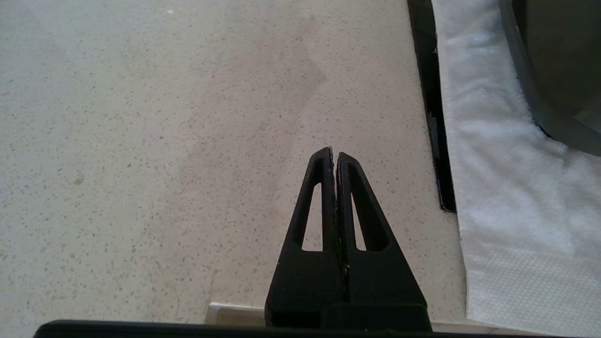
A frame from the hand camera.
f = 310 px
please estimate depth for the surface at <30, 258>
~27.6 cm.
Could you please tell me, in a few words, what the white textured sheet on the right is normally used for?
Wiping and drying things
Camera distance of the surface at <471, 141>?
~33.8 cm.
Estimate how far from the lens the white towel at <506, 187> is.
~30.9 cm.
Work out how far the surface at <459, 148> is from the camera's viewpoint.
~33.5 cm.
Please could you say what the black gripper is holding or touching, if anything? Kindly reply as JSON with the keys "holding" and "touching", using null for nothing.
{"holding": null, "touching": null}
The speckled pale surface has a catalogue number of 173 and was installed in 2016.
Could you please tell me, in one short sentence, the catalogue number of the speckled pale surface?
The catalogue number of the speckled pale surface is 173.
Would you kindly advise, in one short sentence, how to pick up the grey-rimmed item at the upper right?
Grip it gently by its rim and lift slowly so that the sheet beneath it isn't dragged along.
